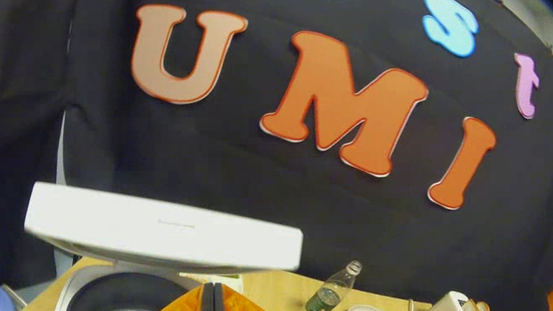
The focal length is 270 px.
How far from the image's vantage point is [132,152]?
2.573 feet

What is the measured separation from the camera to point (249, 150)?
0.713 metres

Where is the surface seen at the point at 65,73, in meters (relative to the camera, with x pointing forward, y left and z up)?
(0.646, 0.665, 0.341)

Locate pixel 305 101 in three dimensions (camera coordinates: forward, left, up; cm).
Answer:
(66.1, -7.6, 15.4)

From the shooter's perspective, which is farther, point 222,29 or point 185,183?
point 185,183

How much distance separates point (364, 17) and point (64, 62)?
914 mm

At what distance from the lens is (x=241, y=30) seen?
0.635 m

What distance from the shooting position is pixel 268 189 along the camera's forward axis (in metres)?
0.734

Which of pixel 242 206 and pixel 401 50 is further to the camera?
pixel 242 206

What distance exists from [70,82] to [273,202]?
81.4cm

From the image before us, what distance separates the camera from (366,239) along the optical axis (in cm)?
74.1

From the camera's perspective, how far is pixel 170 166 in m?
0.762

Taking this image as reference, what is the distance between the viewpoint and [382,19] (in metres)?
0.591

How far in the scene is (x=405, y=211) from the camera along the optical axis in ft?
2.312

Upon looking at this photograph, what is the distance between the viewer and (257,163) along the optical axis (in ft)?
2.363

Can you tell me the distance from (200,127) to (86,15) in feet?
2.013

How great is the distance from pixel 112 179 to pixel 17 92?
1.747ft

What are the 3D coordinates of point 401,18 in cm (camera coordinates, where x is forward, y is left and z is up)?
(58.3, -36.6, 41.8)

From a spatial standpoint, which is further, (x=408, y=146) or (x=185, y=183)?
(x=185, y=183)

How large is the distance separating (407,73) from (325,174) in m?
0.383

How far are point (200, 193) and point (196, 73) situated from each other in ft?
1.306
